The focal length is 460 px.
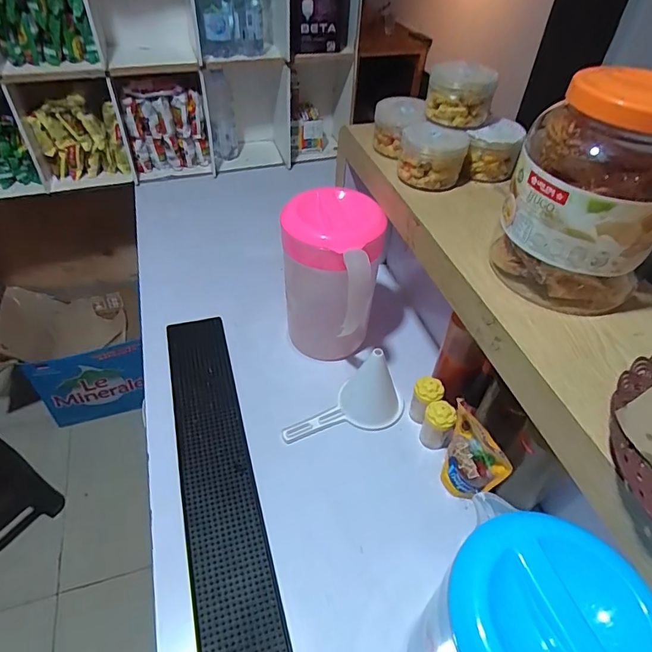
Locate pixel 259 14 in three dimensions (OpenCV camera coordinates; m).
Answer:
(-0.162, -0.761, 1.125)

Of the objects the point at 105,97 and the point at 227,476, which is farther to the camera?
the point at 105,97

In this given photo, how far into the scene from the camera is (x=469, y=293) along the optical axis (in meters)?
0.50

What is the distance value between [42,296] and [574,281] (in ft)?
5.01

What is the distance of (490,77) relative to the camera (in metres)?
0.58

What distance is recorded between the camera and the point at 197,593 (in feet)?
1.83

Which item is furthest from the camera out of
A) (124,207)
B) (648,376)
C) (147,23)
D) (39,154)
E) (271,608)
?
(124,207)

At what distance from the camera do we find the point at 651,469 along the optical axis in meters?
0.35

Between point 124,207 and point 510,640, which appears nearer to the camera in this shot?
point 510,640

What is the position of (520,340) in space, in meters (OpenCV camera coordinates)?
(0.187, 0.014, 0.444)

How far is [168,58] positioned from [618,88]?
1.11 meters

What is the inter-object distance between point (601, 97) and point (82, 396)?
1540 mm

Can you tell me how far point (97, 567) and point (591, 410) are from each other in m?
1.49

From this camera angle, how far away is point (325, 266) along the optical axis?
645 millimetres

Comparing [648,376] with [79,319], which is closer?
[648,376]

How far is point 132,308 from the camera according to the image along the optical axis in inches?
62.17

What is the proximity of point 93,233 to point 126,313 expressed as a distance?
0.35 m

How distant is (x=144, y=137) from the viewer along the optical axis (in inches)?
44.67

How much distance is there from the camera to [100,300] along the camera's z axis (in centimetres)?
155.0

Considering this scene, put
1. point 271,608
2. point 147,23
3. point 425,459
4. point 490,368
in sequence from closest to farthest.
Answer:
point 271,608 → point 490,368 → point 425,459 → point 147,23

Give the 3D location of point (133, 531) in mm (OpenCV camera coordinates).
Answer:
(-602, 643, 1440)

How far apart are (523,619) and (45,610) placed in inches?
53.37

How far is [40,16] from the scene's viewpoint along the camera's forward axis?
85.1 centimetres
